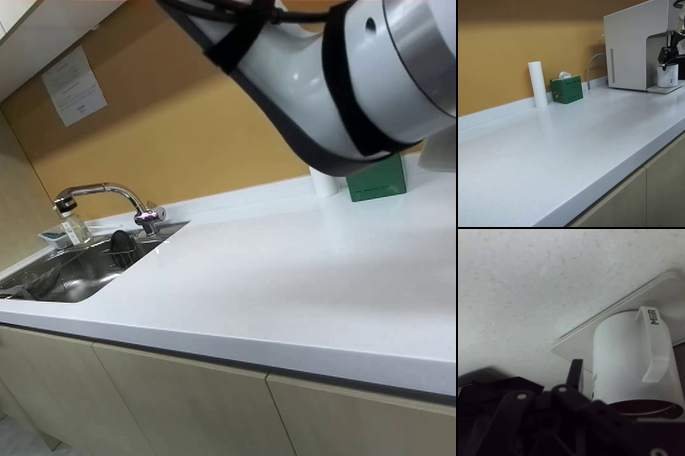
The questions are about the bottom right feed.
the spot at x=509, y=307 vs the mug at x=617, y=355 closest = mug at x=617, y=355
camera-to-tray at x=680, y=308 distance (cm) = 22.2
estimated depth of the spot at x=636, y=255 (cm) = 20.7
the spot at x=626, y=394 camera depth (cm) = 17.9
